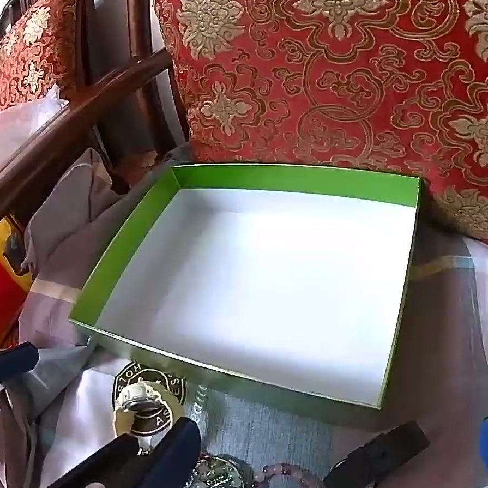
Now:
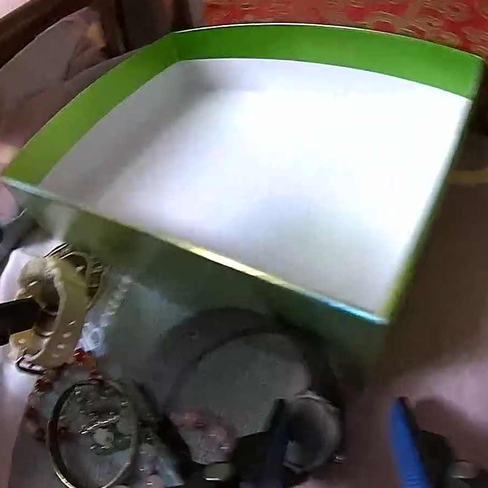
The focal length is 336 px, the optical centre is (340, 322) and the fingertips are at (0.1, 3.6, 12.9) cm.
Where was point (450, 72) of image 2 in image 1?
[398, 191]
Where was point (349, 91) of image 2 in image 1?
[325, 210]
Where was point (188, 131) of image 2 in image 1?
[204, 255]
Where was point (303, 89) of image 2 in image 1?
[288, 211]
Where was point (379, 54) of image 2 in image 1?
[343, 183]
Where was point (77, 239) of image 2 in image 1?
[144, 359]
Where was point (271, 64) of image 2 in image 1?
[259, 192]
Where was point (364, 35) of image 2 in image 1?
[332, 172]
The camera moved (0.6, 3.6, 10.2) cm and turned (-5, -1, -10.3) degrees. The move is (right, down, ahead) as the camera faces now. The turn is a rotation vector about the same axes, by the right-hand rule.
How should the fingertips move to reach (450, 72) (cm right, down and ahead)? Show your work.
Match in image 1: (398, 191)
Lens distortion: too large to triangulate
Depth by eye ≈ 16.5 cm
Right of the camera ≈ 7.1 cm
Down from the camera ≈ -16.3 cm
From the fingertips = (right, down, depth) - fingertips = (7.1, -16.3, 16.5) - (0.1, 3.6, 12.9) = (7.0, -19.9, 3.6) cm
Is that point where the fingertips would close? no
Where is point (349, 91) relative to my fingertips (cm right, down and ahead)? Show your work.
Match in image 1: (325, 210)
Lens distortion: too large to triangulate
Depth by eye ≈ 20.8 cm
Right of the camera ≈ 0.7 cm
Down from the camera ≈ -17.3 cm
From the fingertips = (right, down, depth) - fingertips = (0.7, -17.3, 20.8) - (0.1, 3.6, 12.9) = (0.6, -20.9, 7.9) cm
Is that point where the fingertips would close? no
